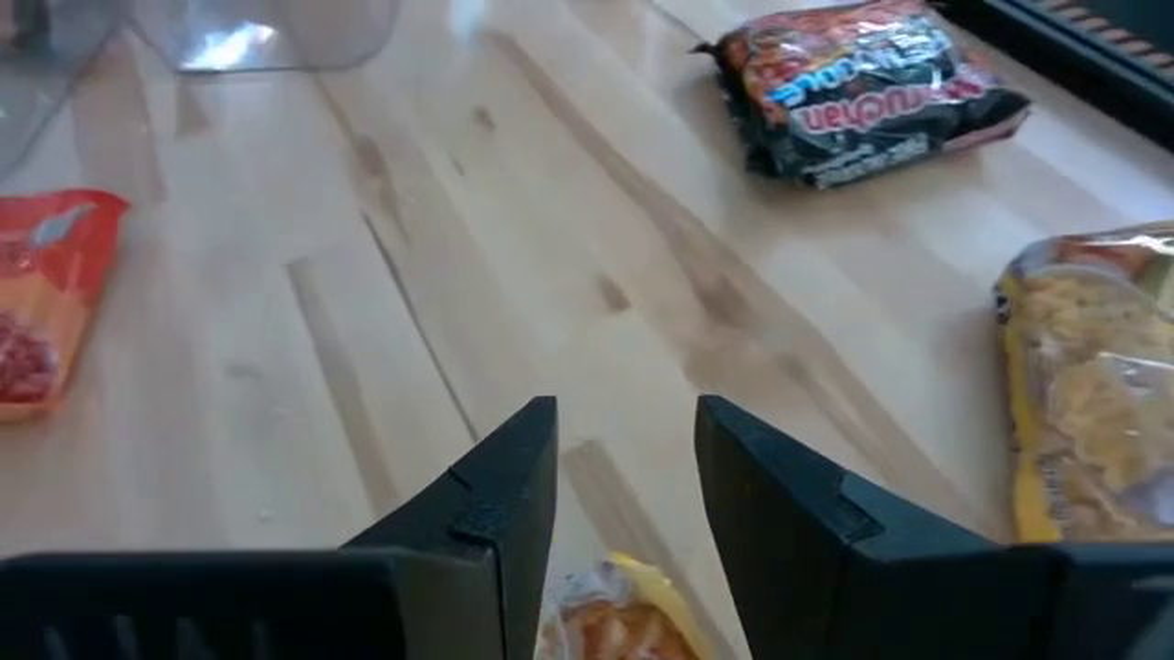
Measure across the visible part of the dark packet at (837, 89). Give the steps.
Physical size ≈ 11.2 cm
Endpoints: (735, 119), (969, 52)
Apparent size = √((969 − 735)² + (119 − 52)²) = 243 px
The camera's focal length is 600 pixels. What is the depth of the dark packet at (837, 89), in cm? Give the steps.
Distance from the camera = focal length × physical size ÷ apparent size = 600 × 11.2 ÷ 243 = 27.7 cm
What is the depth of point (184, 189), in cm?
32.3
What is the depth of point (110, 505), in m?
0.230
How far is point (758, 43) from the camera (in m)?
0.308
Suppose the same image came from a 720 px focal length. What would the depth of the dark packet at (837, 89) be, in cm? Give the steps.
Distance from the camera = focal length × physical size ÷ apparent size = 720 × 11.2 ÷ 243 = 33.2 cm
